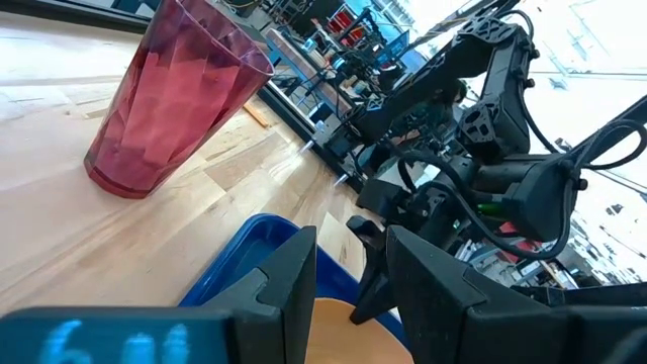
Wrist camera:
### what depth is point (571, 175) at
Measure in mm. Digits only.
287

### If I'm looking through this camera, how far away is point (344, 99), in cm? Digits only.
175.2

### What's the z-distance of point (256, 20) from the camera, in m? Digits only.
5.319

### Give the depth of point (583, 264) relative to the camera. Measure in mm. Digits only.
4516

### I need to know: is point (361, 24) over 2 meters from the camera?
yes

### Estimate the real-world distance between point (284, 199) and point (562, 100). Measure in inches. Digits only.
191.2

